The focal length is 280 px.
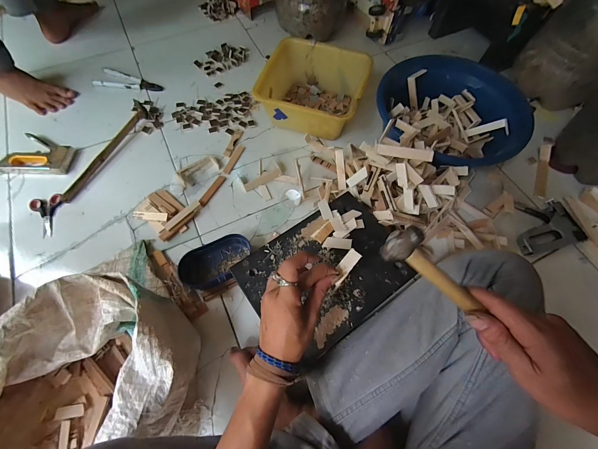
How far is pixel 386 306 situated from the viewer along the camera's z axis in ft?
1.536

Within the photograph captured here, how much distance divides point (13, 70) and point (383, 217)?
3.521 ft

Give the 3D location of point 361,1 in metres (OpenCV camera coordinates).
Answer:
(0.216, -0.768, 0.948)

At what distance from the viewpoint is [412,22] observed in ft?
3.226

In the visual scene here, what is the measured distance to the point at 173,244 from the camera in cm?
64.5

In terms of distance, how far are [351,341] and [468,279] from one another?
20.8cm

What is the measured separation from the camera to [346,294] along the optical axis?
1.531 feet

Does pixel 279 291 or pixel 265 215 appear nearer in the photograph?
pixel 279 291

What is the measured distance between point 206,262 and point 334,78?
2.100 ft

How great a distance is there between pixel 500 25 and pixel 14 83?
4.524ft

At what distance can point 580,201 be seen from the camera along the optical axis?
695mm

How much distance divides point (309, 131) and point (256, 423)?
0.661 m

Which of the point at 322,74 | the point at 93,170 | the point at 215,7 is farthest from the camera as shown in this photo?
the point at 215,7

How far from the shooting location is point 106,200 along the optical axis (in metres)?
0.681

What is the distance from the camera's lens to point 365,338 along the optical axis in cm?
45.6

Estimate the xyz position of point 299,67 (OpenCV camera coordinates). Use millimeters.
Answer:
(2, -470, 822)

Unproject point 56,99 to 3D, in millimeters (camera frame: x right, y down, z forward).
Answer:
(-709, -365, 806)

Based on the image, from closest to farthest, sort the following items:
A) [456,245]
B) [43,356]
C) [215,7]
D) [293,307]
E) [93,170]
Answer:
[293,307], [43,356], [456,245], [93,170], [215,7]

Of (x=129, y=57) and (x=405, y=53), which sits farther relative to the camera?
(x=405, y=53)

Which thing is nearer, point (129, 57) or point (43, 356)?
point (43, 356)

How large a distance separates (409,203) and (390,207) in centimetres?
3.5

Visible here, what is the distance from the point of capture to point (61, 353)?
45.3 cm

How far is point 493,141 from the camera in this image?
0.702m
